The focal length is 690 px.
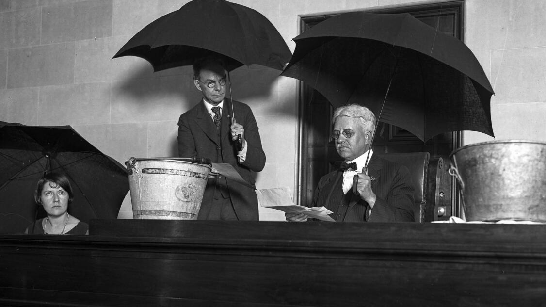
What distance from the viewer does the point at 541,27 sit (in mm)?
4167

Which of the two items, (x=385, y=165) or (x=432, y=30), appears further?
(x=385, y=165)

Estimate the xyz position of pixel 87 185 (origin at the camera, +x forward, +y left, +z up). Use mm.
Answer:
(4161, 1115, -192)

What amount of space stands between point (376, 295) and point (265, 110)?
112 inches

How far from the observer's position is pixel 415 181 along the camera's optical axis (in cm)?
362

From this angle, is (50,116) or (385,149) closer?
(385,149)

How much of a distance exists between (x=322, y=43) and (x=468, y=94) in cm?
84

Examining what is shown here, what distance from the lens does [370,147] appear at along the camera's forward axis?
3.30m

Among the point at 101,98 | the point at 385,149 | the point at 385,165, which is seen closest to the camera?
the point at 385,165

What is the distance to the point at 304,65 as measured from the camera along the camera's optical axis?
3763 millimetres

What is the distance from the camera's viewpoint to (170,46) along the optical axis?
437cm

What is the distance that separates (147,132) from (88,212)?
1084 millimetres

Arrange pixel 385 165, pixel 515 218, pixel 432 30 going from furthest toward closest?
pixel 385 165
pixel 432 30
pixel 515 218

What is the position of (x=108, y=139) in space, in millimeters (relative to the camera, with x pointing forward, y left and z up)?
(5301, 1258, 104)

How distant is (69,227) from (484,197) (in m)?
2.94

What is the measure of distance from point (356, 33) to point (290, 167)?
1.88 metres

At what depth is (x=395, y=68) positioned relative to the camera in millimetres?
3562

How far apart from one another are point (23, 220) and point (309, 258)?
269 cm

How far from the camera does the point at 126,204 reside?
526cm

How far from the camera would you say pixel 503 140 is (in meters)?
2.07

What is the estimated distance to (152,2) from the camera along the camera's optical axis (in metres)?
5.29

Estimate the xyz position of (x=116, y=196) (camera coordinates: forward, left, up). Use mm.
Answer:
(4110, 929, -256)

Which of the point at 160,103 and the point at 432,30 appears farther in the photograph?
the point at 160,103
